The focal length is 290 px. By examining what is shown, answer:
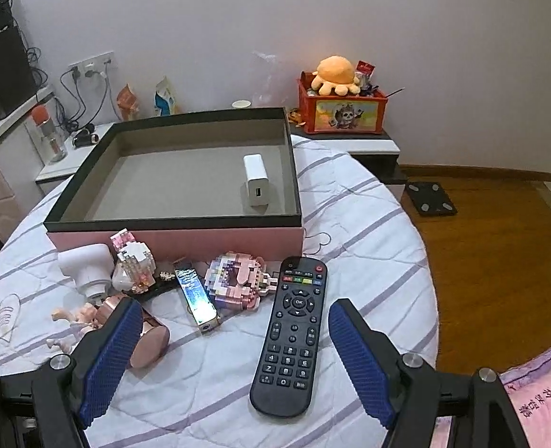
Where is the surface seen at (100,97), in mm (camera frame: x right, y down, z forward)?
(-771, -586, 1065)

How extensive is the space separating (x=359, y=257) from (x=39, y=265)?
0.38 m

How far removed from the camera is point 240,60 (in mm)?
1062

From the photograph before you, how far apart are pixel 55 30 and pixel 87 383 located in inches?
57.49

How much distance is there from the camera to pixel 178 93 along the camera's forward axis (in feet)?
3.71

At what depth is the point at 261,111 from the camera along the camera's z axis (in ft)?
1.36

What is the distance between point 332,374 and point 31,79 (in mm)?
1482

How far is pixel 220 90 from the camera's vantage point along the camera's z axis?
1146mm

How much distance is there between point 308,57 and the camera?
3.522 feet

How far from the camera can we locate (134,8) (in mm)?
833

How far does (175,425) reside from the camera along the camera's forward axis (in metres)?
0.17

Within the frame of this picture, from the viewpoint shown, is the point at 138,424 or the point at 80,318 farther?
the point at 80,318

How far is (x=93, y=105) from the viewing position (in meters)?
1.09

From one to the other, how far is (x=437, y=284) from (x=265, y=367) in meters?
1.13

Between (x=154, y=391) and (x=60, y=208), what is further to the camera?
(x=60, y=208)

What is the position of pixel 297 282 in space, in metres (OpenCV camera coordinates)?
(0.021, 0.053, 0.261)

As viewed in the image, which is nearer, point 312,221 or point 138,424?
point 138,424

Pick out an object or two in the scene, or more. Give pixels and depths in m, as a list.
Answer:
- box (173, 229): 0.259 m
- remote (292, 334): 0.223 m
